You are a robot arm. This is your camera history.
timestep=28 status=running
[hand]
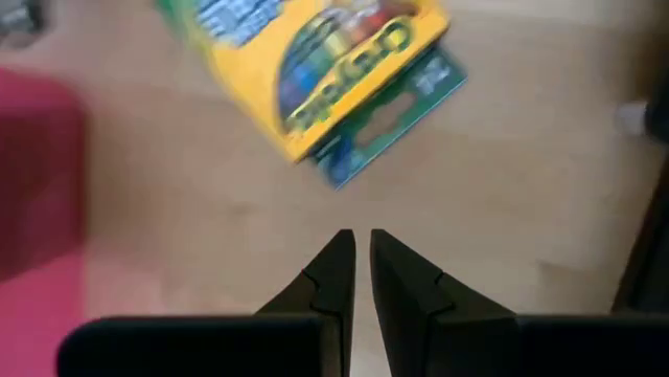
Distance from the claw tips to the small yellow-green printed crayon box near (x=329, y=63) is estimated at 62 mm.
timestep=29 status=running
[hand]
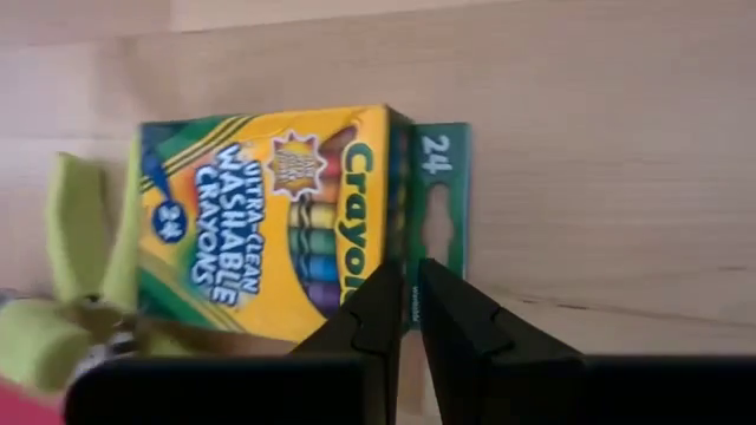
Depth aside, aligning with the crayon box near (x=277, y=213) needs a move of 41 mm left and 13 mm up.
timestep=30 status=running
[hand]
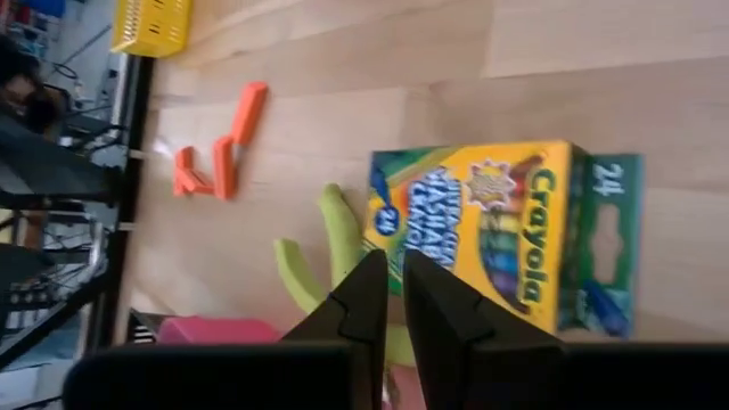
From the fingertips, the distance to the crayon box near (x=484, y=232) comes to 61 mm.
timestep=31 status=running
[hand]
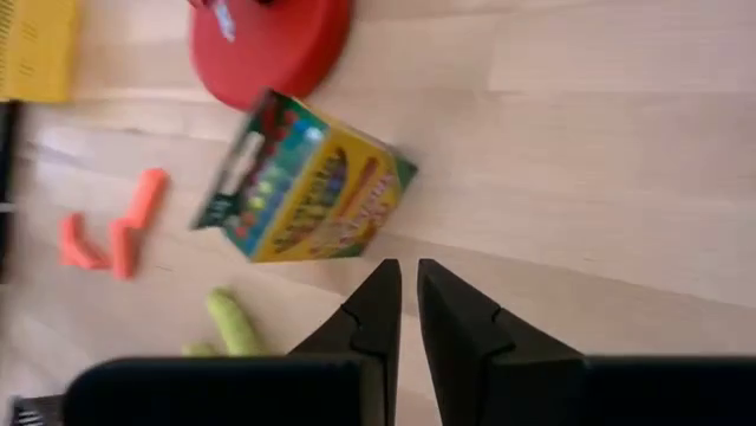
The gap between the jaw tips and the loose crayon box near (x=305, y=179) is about 76 mm.
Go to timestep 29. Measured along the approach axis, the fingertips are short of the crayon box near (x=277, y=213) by 15 mm.
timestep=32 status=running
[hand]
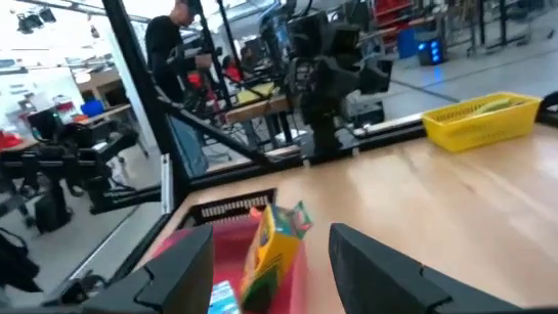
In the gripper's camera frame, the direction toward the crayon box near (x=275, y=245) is down.
